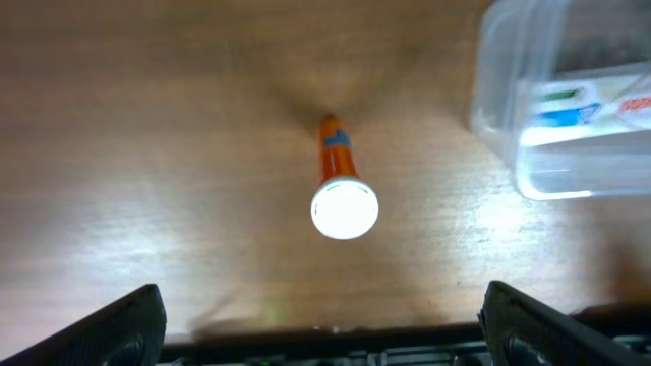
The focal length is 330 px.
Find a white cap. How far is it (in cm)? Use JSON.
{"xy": [344, 201], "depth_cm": 17.1}
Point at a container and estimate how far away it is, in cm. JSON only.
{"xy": [561, 103], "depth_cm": 25.4}
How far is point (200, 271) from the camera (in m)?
0.356
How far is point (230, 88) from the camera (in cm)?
27.6
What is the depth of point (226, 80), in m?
0.273
